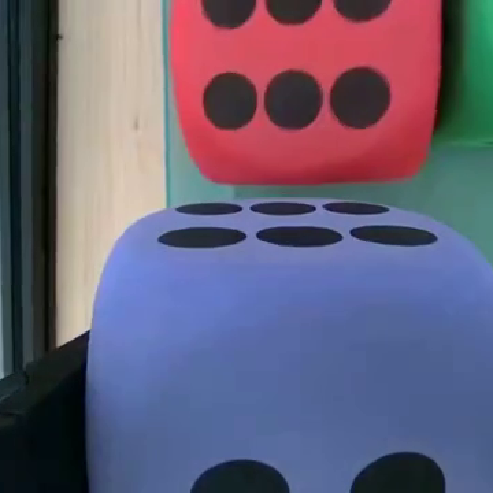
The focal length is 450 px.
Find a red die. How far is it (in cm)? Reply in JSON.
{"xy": [297, 88], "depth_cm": 11.8}
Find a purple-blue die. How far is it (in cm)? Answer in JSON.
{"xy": [304, 344], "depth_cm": 6.2}
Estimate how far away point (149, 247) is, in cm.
7.6
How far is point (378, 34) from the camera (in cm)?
11.1
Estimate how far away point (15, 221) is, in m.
0.220
